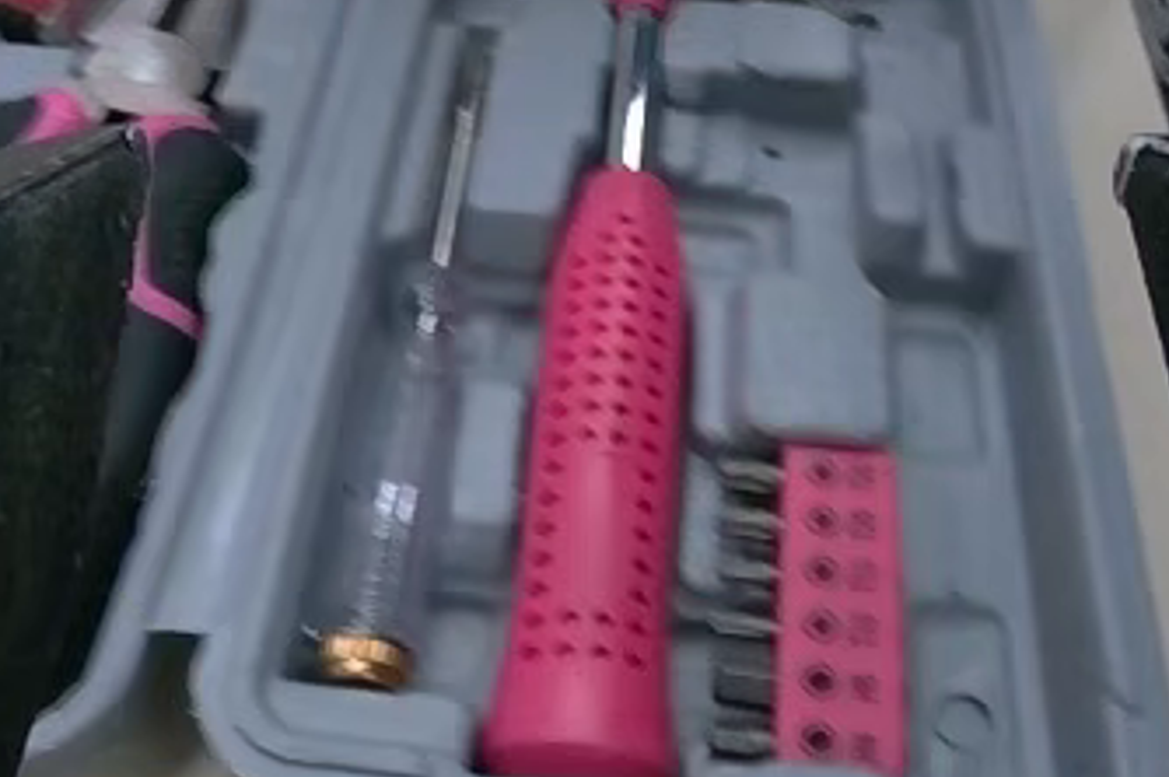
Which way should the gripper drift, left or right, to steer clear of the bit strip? left
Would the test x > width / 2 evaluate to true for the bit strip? yes
